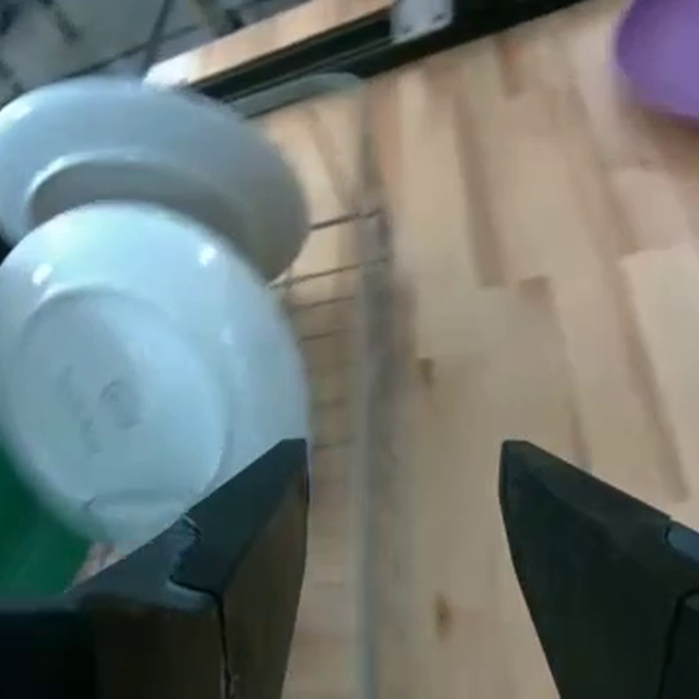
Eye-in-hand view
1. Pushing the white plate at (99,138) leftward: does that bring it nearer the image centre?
no
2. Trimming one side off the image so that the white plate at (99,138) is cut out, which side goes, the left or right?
left
